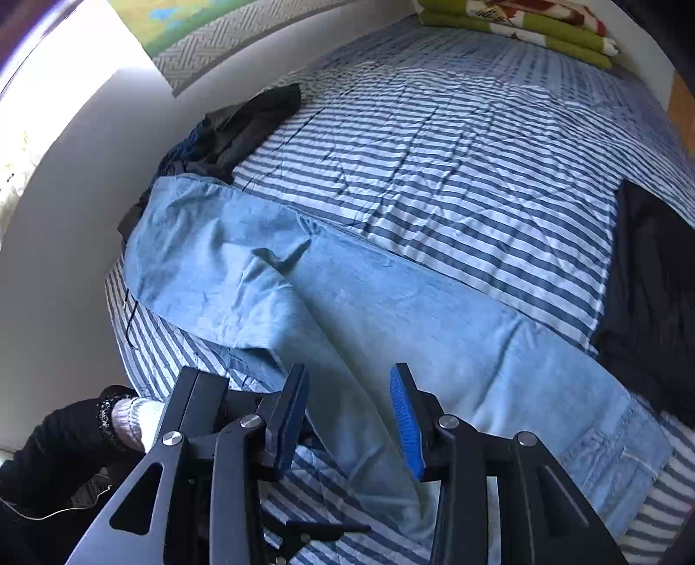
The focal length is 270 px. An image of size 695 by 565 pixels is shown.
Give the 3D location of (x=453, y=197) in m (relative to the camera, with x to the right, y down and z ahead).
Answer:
(0.122, -0.124, 0.281)

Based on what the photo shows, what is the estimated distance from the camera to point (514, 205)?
252mm

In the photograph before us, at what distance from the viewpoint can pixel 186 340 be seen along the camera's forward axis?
1.097 feet

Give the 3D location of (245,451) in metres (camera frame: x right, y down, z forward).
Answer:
(-0.027, 0.038, 0.059)

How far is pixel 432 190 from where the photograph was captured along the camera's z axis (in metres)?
0.30

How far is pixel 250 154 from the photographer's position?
462 millimetres

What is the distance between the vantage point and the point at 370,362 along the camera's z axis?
0.23 meters

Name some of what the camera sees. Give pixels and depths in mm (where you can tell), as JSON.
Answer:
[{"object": "striped bedspread", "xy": [434, 144], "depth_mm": 324}, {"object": "folded black garment", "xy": [652, 278]}]

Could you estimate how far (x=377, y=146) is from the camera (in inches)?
14.03

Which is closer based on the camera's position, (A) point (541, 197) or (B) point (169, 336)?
(A) point (541, 197)

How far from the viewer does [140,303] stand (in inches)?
16.35

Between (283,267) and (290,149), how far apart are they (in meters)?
0.27

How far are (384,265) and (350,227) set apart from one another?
2.93 inches

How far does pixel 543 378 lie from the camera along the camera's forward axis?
0.16m

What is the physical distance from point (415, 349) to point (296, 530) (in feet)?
0.56

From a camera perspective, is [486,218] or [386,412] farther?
[486,218]

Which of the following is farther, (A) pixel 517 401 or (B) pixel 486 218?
(B) pixel 486 218

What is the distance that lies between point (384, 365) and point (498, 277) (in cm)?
13.8
